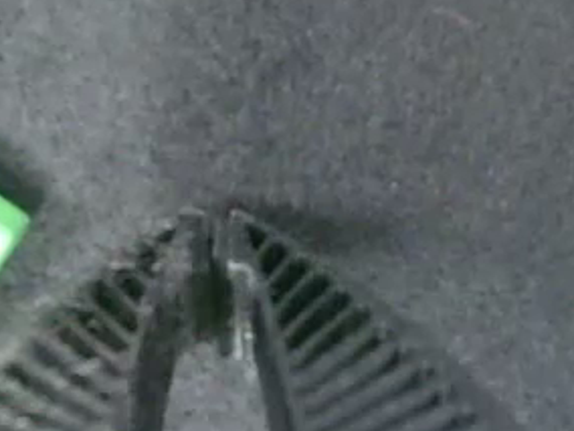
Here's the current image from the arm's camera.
I need to know: is the spot at (x=89, y=116) nearer the camera than the spot at (x=300, y=363) is?
Answer:
Nope.
How far off is the spot at (x=504, y=179) from whoever took this picture? Use a full sentence.
Answer:
The camera depth at the spot at (x=504, y=179) is 12.0 cm.
Tell me the distance from the camera to the spot at (x=184, y=217). Use a full sentence.
Answer:
In this image, the depth of the spot at (x=184, y=217) is roughly 12.2 cm.
What is the distance between the spot at (x=89, y=116) and the spot at (x=395, y=152), measured point to point? Use a full sentence.
Answer:
A string stretched from the spot at (x=89, y=116) to the spot at (x=395, y=152) would measure 4.1 cm.
From the camera, how far is the spot at (x=308, y=284)? Use a full sentence.
Answer:
Seen from the camera, the spot at (x=308, y=284) lies at a depth of 10.6 cm.
